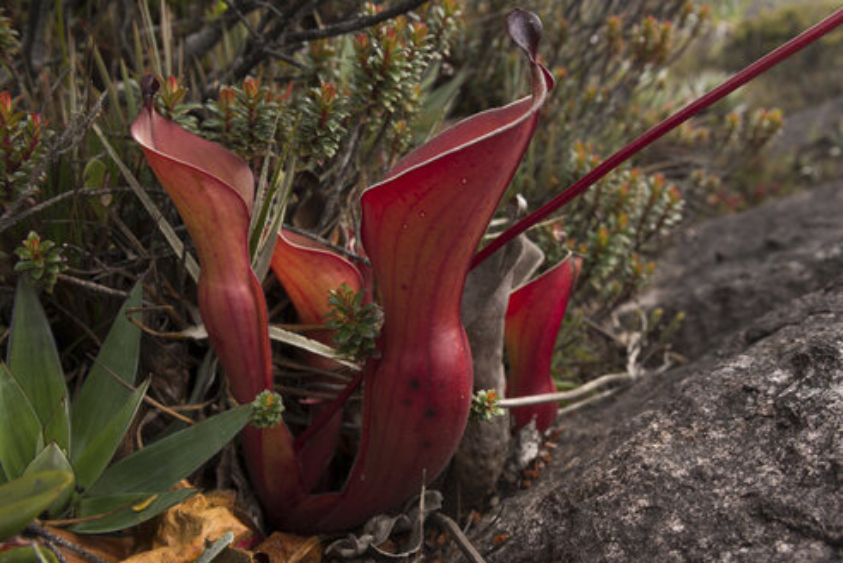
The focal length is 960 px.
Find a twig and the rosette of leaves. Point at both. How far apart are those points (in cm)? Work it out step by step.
Twig: pixel (565, 393), depth ≈ 46.8 cm
Rosette of leaves: pixel (40, 261), depth ≈ 39.0 cm
Gap across the image ≈ 23.4 cm
Depth gap = 46.8 - 39.0 = 7.8 cm
Straight-line distance = √(gap across the image² + depth gap²) = √(23.4² + 7.8²) = 24.7 cm
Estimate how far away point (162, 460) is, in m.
0.389
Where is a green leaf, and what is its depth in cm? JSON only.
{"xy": [105, 381], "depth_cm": 41.5}
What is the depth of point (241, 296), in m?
0.383
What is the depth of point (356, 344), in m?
0.389
